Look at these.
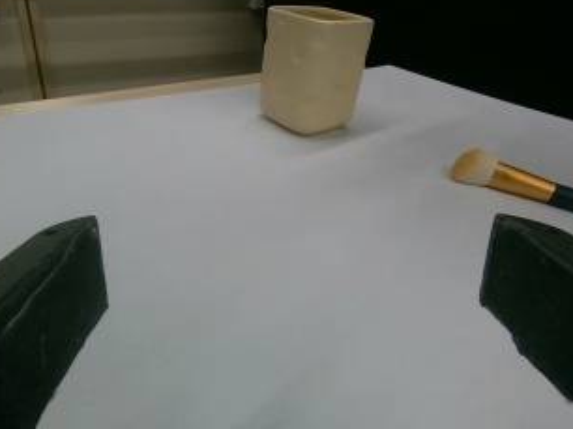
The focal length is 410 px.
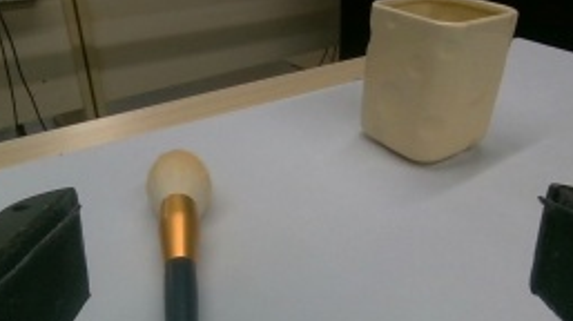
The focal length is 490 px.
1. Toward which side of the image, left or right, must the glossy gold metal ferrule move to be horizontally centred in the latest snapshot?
Right.
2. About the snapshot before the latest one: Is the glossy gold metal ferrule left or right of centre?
Right.
